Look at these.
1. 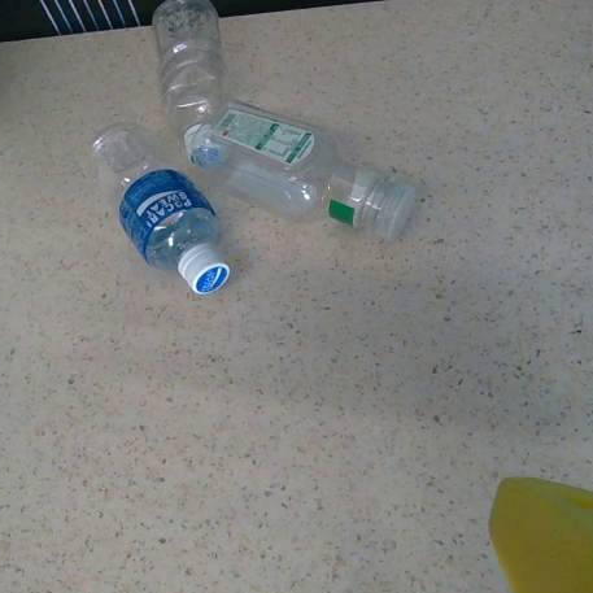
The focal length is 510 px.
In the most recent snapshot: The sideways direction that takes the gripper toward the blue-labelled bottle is left.
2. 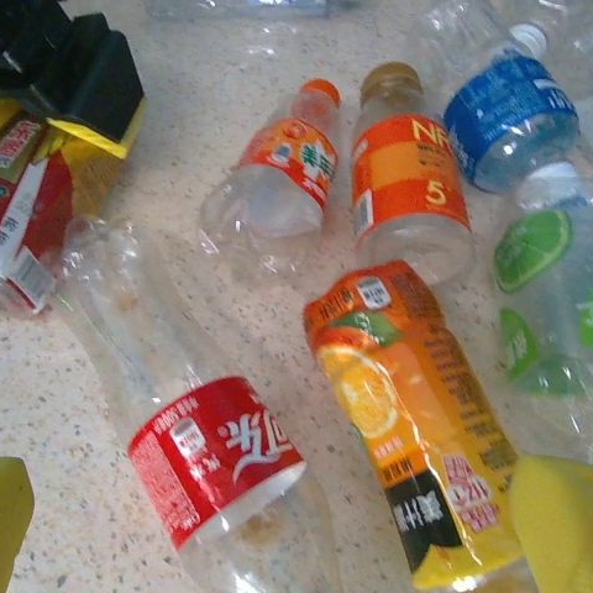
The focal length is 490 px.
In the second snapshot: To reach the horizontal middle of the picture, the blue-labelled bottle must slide left.
